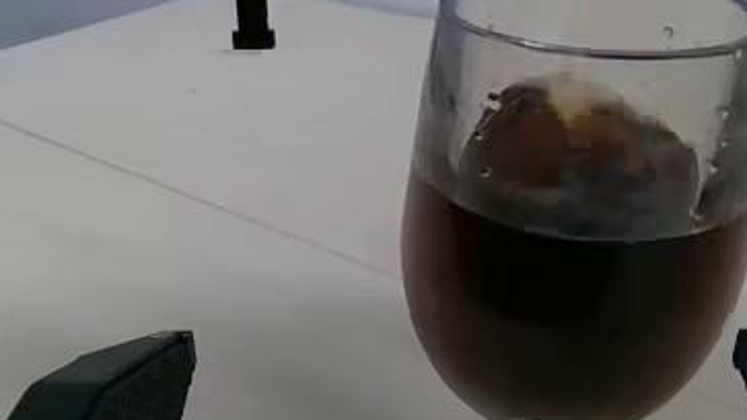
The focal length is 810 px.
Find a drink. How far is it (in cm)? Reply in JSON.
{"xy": [564, 336], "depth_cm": 15.8}
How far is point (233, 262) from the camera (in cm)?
40.6
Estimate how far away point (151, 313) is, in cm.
36.6
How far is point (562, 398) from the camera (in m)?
0.166
